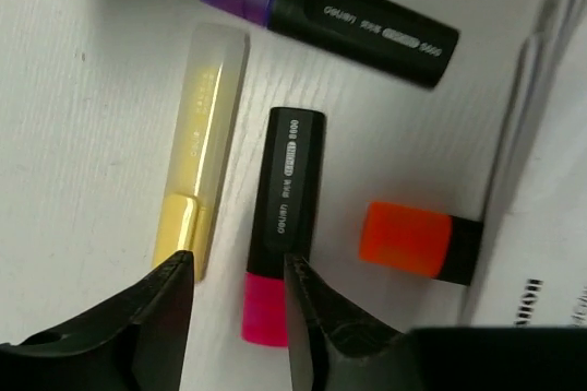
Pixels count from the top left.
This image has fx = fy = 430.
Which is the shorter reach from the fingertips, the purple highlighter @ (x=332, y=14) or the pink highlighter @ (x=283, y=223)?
the pink highlighter
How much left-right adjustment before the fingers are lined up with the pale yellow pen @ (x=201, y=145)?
17 mm to the left
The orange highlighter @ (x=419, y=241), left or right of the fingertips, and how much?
73 mm to the right
